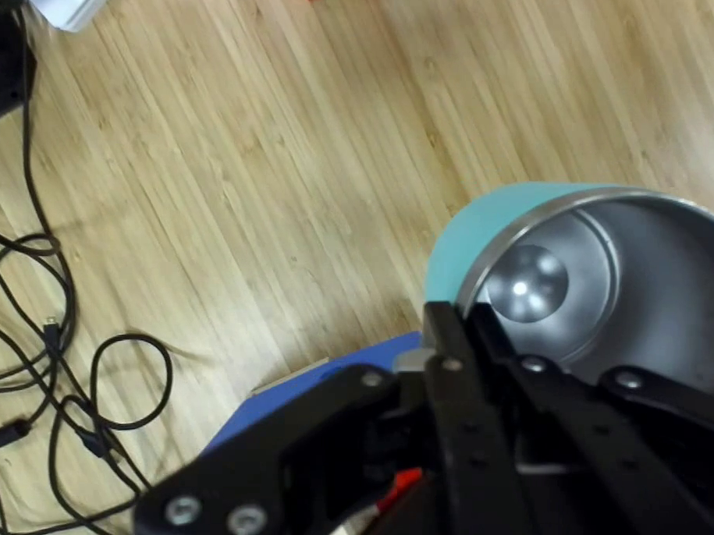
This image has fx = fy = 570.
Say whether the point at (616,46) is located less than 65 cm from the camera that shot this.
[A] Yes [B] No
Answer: [A] Yes
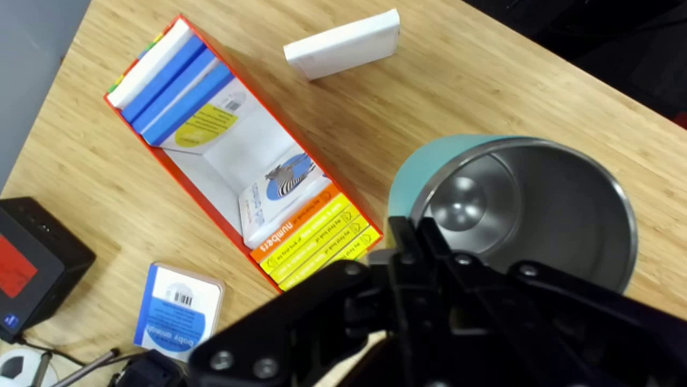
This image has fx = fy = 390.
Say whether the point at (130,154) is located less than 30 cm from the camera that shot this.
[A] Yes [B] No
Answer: [B] No
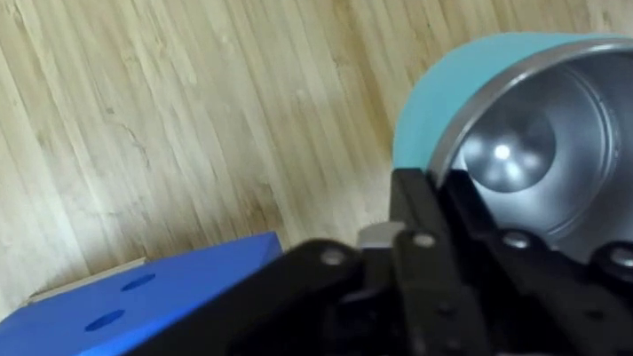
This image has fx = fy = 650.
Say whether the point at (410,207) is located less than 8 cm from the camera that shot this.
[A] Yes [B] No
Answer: [B] No
